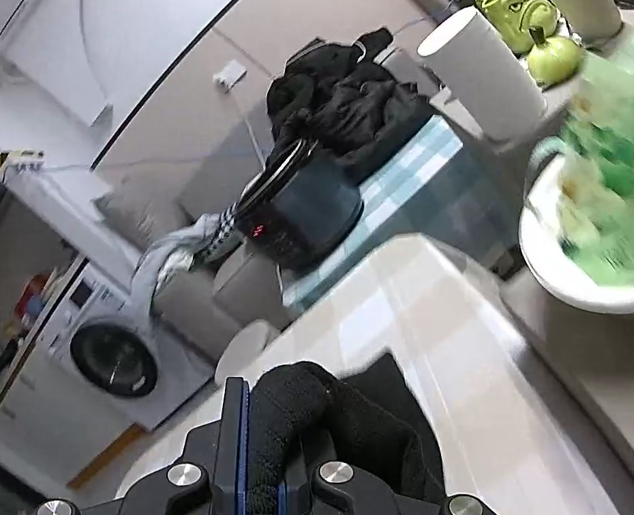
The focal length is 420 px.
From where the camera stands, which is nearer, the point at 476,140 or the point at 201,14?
the point at 476,140

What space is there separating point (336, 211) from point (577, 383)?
927 millimetres

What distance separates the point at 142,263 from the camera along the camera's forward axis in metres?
1.909

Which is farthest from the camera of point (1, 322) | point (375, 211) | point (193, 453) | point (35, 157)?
point (1, 322)

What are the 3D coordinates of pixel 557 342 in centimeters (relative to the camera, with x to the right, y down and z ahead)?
(14.5, 4.6, 21.5)

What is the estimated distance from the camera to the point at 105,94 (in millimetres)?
2623

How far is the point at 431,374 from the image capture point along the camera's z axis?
1.172 feet

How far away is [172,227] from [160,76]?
1178 mm

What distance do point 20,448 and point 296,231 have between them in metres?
3.505

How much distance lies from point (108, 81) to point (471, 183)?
2.740m

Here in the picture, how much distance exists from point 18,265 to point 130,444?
165.6cm

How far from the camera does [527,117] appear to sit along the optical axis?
42.5 cm

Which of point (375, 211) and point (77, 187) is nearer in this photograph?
point (375, 211)

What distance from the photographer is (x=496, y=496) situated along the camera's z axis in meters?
0.223

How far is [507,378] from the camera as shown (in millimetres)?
291

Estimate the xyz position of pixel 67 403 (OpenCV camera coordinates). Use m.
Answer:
(-1.839, 1.087, 2.573)

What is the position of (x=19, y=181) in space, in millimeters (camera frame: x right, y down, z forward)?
(-1636, -464, 1875)

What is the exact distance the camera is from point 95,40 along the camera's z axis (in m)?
2.456

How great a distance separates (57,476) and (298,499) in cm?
412.0

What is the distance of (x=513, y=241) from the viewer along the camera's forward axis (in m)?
0.985

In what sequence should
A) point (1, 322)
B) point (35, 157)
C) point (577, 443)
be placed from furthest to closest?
point (1, 322) > point (35, 157) > point (577, 443)

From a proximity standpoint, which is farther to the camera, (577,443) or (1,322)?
(1,322)

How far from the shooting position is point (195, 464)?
0.077 m
